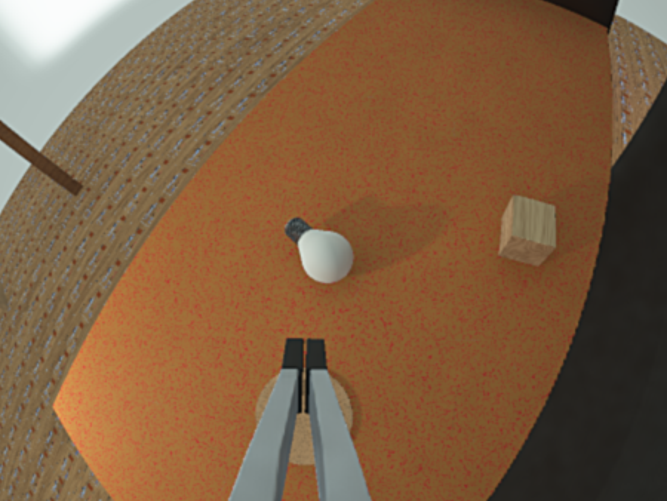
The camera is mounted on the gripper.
(1) Figure out the depth difference between the surface at (x=122, y=159) and the closer surface at (x=649, y=255)
Answer in cm. Tell me briefly.
Solution: Close to 165.7 cm.
(2) So how far away from us is the bulb at (x=320, y=251) in this picture? Answer in cm. Tell me briefly.
Solution: Somewhere near 31.6 cm.
(3) checking depth order, the surface at (x=435, y=341) or the surface at (x=42, y=309) nearer the camera? Tell me briefly.
Solution: The surface at (x=435, y=341), it seems.
(4) How far from the camera would you say the cube at (x=528, y=230) is? Answer in cm. Tell me briefly.
Solution: Estimated at 28.9 cm.
(5) Could you estimate how far the surface at (x=485, y=188) is from the camera? Answer in cm. Tell me briefly.
Solution: Roughly 37.2 cm.
(6) The surface at (x=562, y=297) — depth? Answer in cm. Tell me briefly.
Solution: That's 30.1 cm.
(7) is the surface at (x=420, y=150) closer than 30 cm to the camera
Solution: Nope
